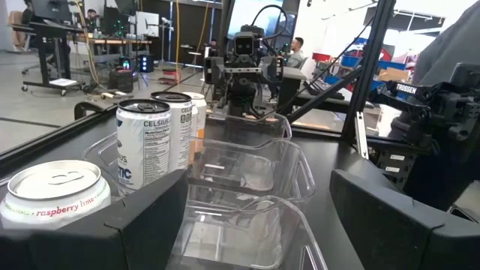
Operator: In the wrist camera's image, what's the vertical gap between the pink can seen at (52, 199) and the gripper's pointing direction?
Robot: down: 34mm
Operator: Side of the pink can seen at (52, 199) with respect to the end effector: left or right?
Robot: left
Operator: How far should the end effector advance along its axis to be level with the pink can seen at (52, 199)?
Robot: approx. 35mm
